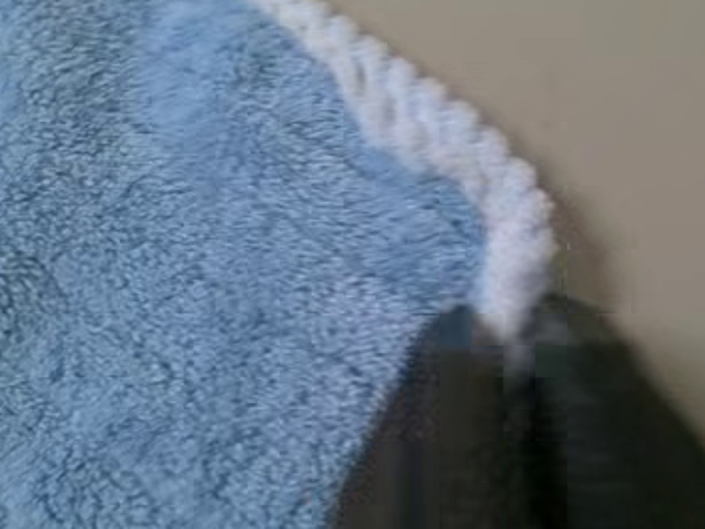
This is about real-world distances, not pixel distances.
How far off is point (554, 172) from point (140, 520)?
7.0cm

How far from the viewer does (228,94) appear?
0.119 metres

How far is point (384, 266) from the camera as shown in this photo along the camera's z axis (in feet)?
0.339

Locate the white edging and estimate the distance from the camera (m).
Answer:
[490, 230], 0.098 m

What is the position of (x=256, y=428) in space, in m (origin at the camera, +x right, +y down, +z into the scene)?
(-0.012, 0.021, 0.101)

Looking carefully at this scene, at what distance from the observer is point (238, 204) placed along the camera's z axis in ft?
0.370

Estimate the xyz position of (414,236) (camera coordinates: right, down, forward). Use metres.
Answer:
(0.008, -0.004, 0.103)

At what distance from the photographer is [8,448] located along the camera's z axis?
10.8 centimetres

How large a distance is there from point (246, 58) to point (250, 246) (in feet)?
0.098

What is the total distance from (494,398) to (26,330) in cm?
7.1

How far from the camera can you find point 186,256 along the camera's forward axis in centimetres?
11.2

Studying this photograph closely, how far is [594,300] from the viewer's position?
3.95 inches

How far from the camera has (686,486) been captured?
63 millimetres

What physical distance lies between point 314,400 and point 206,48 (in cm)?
5.7

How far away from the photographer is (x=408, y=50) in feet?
0.394

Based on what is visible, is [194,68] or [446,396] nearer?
[446,396]

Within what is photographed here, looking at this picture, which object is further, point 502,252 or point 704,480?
point 502,252
